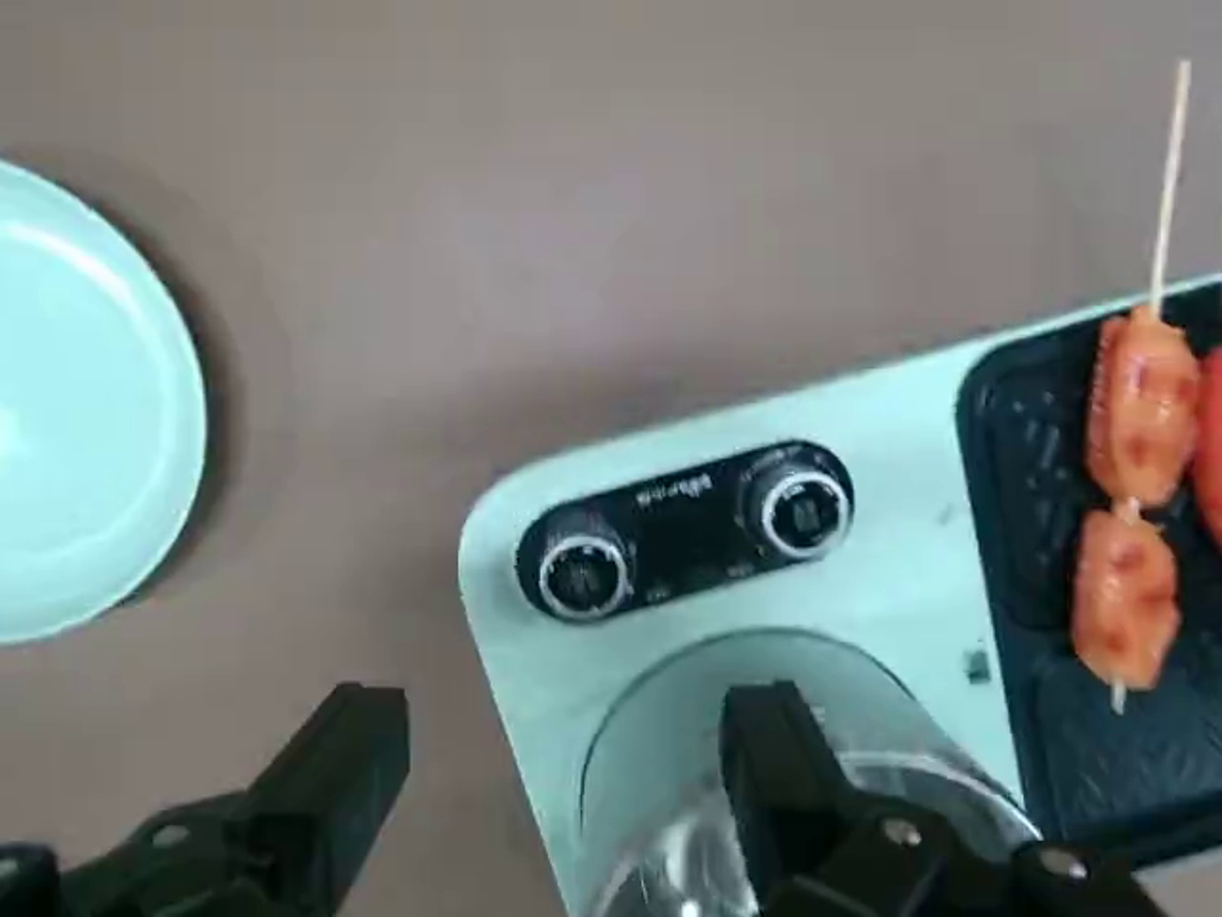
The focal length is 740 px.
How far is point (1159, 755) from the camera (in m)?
0.326
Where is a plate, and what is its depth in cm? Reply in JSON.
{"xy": [104, 415], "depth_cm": 31.4}
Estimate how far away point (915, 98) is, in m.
0.320
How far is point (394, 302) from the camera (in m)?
0.322
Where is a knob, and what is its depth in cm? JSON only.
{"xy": [583, 562], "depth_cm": 27.2}
